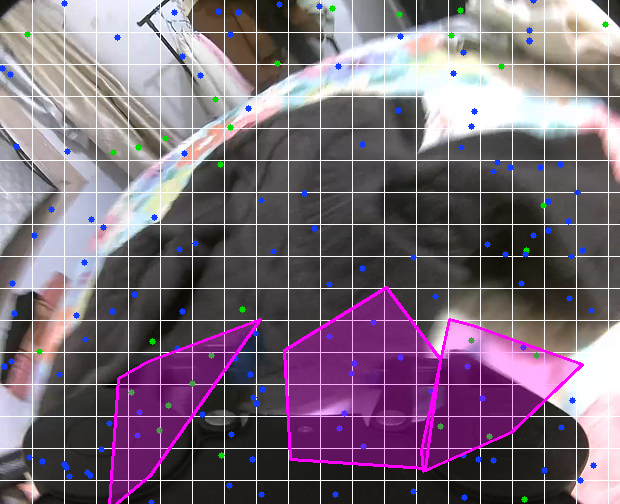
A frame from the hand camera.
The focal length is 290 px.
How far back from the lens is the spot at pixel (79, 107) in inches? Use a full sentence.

The spot at pixel (79, 107) has a depth from the camera of 31.8 inches.

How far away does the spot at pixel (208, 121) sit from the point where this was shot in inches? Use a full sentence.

Relative to the camera, the spot at pixel (208, 121) sits at a depth of 49.2 inches.

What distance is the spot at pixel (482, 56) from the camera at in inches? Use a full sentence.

The spot at pixel (482, 56) is at a depth of 10.5 inches.

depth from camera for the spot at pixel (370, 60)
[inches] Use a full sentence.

The scene depth at the spot at pixel (370, 60) is 17.4 inches.

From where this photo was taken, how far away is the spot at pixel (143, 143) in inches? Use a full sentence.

In camera coordinates, the spot at pixel (143, 143) has a depth of 42.2 inches.

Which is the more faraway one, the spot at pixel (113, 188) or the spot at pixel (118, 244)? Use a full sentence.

In this photo, of the spot at pixel (113, 188) and the spot at pixel (118, 244), the more distant one is the spot at pixel (113, 188).

